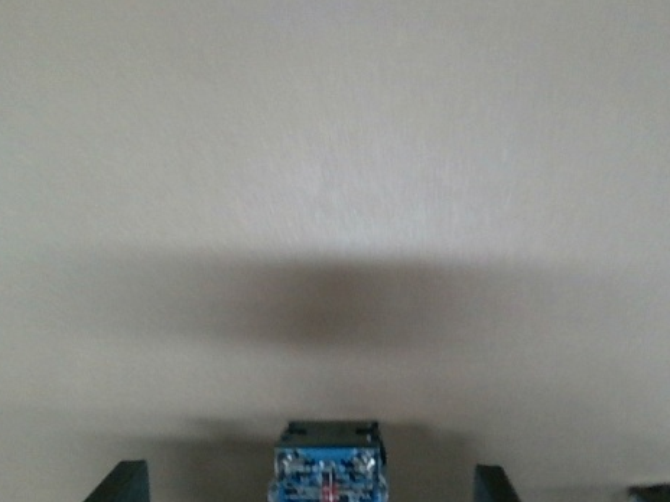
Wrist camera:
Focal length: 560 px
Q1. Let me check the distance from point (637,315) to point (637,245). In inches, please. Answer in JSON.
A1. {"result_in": 0.9}

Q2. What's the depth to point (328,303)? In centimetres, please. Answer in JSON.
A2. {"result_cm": 19.4}

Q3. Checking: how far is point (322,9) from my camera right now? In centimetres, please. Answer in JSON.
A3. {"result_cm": 19.3}

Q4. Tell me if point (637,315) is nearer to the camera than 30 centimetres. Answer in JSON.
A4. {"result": true}

